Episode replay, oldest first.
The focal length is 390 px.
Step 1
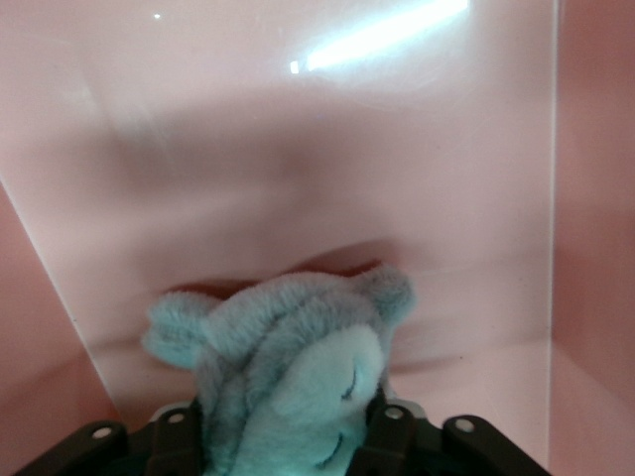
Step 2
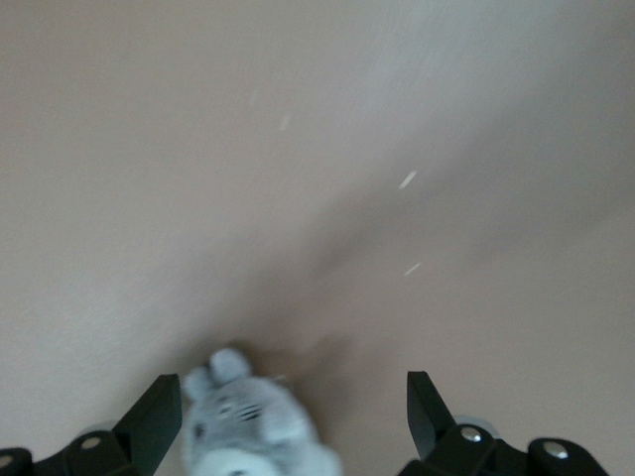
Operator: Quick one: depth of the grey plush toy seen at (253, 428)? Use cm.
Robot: 22.0
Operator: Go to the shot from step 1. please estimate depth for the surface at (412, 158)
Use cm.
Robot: 14.5
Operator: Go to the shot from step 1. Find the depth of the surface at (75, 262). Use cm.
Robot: 16.8
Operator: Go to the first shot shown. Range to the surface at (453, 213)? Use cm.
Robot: 15.2
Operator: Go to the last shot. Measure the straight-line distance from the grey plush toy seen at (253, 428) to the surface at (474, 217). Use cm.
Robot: 18.9
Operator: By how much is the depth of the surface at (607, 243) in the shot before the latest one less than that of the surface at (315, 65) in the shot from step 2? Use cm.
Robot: 11.3
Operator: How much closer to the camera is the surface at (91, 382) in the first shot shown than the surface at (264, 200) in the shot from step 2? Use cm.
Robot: 6.4
